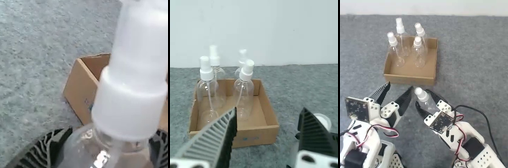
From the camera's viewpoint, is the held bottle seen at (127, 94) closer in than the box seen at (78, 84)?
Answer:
yep
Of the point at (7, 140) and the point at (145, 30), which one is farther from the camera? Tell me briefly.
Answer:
the point at (7, 140)
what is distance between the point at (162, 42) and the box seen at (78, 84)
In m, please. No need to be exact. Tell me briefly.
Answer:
0.20 meters
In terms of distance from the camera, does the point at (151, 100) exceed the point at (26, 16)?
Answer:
nope
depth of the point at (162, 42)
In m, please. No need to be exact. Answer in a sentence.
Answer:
The camera is 0.08 meters from the point at (162, 42).
